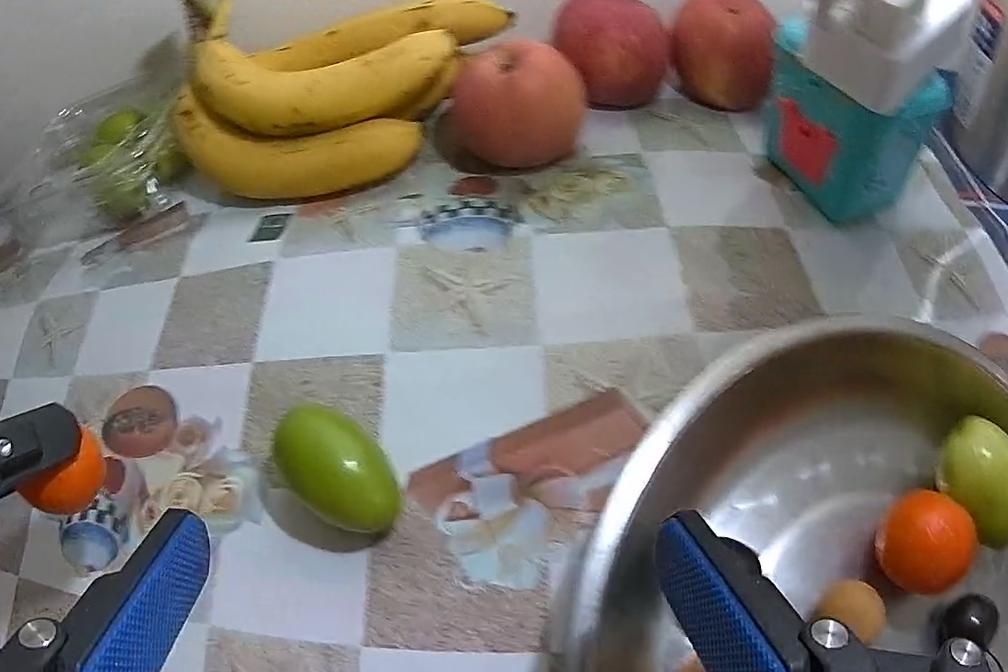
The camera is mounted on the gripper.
The Euclidean distance from the wide shiny steel basin located at [624, 489] to the oval green fruit located at [337, 482] measures 95 millimeters.
The breadth of the oval green fruit is about 34 millimeters.
The estimated depth of the oval green fruit from the camera is 187 millimeters.
The true length of the oval green fruit, not its pixel size, is 56 millimeters.
